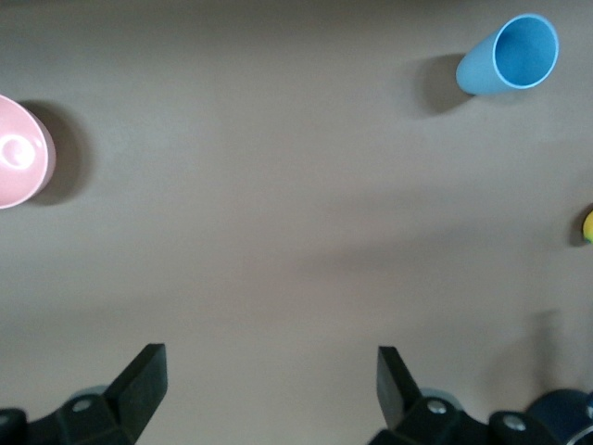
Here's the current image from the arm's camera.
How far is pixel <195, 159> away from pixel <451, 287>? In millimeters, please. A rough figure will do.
approximately 427 mm
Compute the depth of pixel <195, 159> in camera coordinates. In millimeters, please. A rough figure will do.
approximately 485 mm
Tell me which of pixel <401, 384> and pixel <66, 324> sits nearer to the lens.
pixel <401, 384>
